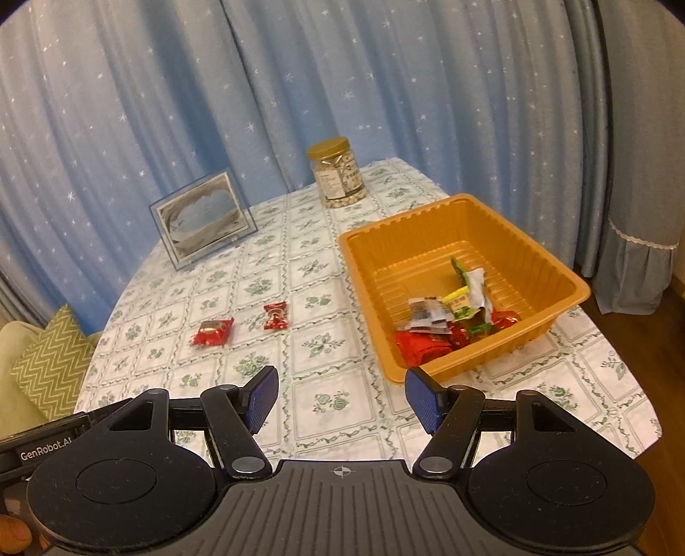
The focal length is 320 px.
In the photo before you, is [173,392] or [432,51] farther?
[432,51]

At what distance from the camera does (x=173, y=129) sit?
0.759 meters

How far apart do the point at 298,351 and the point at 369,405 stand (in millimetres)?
129

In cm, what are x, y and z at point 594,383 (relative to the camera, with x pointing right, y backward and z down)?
(24.6, -23.2, 8.5)

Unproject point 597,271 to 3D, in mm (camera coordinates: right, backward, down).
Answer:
(1187, -1139, -116)

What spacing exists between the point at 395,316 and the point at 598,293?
1319 millimetres

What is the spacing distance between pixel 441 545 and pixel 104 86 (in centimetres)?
113.7

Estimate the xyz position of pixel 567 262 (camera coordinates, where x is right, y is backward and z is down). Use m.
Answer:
(1.053, -1.224, -0.158)

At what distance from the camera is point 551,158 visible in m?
0.984

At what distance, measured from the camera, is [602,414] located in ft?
0.674

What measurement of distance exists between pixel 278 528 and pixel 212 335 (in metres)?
0.448

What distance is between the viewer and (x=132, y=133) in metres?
0.723

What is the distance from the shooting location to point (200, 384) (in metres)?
0.402

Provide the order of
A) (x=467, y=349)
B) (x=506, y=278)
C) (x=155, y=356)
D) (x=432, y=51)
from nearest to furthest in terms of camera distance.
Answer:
(x=467, y=349), (x=506, y=278), (x=155, y=356), (x=432, y=51)

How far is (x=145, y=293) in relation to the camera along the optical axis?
2.224 ft

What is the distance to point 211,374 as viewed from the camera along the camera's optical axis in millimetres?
413

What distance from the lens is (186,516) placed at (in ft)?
0.130

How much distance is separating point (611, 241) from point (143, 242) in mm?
1792

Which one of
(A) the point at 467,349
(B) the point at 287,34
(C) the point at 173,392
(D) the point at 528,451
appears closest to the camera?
(D) the point at 528,451

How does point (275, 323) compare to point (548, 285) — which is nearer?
point (548, 285)

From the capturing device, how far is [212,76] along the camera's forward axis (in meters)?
0.647

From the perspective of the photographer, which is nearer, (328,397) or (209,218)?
(328,397)

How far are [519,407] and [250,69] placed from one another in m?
0.935
